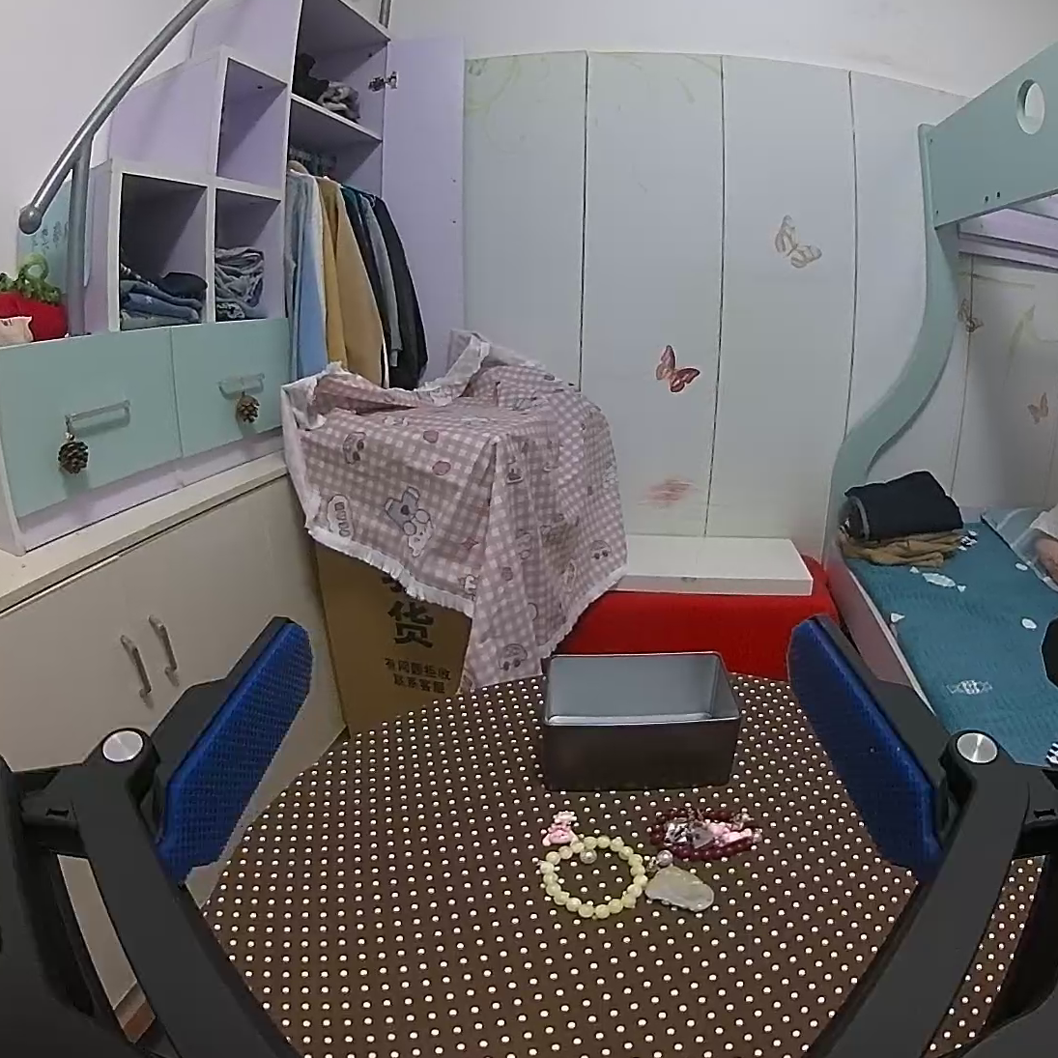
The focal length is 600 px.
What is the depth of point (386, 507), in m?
1.114
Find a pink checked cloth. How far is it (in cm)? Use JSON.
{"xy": [456, 475], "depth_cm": 105.2}
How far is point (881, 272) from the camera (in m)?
1.524
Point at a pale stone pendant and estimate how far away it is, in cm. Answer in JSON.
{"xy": [680, 891], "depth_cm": 29.7}
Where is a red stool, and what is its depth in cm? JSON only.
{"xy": [698, 615], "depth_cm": 147.7}
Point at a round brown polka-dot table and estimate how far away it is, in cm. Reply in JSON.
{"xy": [408, 920], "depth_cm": 27.8}
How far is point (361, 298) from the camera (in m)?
1.389
